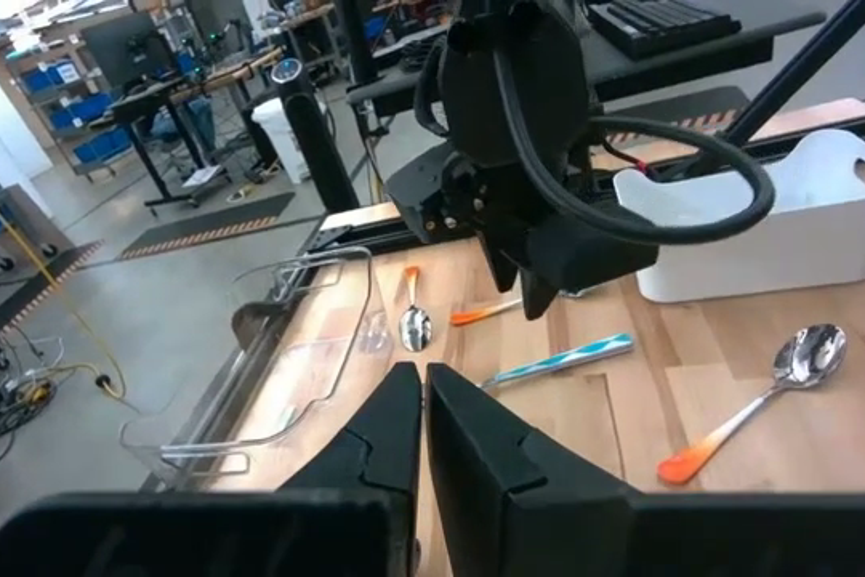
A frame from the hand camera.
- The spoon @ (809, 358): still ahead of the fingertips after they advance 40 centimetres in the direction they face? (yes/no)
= No
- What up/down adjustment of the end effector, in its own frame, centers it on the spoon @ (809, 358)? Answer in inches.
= down by 4.3
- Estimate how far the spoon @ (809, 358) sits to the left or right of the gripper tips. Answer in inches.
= right by 11.6
